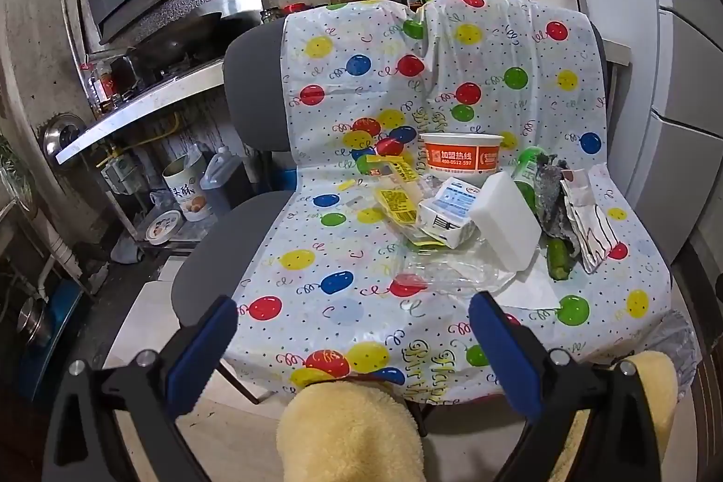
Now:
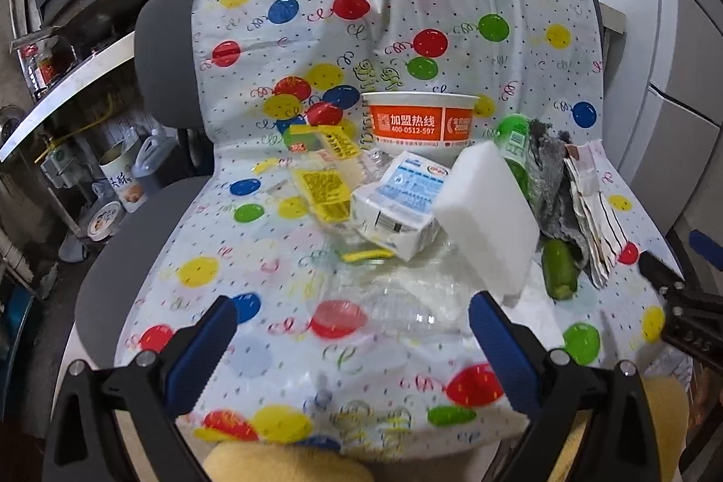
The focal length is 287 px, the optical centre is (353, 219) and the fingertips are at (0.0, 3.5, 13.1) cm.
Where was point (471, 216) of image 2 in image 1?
[492, 217]
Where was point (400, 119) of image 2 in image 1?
[447, 154]
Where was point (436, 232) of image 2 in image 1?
[473, 230]
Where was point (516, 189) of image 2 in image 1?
[523, 203]
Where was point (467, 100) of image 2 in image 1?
[494, 140]
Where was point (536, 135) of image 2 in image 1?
[541, 164]
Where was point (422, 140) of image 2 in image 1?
[463, 169]
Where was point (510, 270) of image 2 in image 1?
[520, 256]
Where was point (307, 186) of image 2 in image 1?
[384, 199]
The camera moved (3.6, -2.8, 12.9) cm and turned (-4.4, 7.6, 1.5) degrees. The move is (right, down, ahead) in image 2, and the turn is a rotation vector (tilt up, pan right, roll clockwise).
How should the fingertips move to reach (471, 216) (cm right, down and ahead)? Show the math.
Match in image 1: (492, 217)
Lens distortion: too large to triangulate
Depth ≈ 16.8 cm
Right of the camera ≈ 7.4 cm
Down from the camera ≈ -0.2 cm
Offset = (right, down, depth) − fingertips = (7.4, -0.2, 16.8) − (0.0, 3.5, 13.1) = (7.4, -3.7, 3.7) cm
Is that point where the fingertips would close? no
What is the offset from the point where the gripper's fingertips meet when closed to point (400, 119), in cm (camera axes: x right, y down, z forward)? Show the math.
Match in image 1: (447, 154)
Lens distortion: small
Without the rotation = (447, 154) rotated by (4.4, -7.6, -1.5) degrees = (406, 131)
Disparity in y = 131 − 119 = 12 px
Pixels from centre = 131 − 219 = -88 px
Depth = (focal length × move down − pixels from centre × move ahead) ÷ disparity = (287 × (-2.8) − (-88) × 12.9) ÷ 12 = (-803.6 − (-1135.2)) ÷ 12 = 331.6 ÷ 12 = 27.6 cm
Right of the camera ≈ 4.7 cm
Down from the camera ≈ -10.1 cm
Offset = (right, down, depth) − fingertips = (4.7, -10.1, 27.6) − (0.0, 3.5, 13.1) = (4.7, -13.6, 14.5) cm
Is that point where the fingertips would close? no
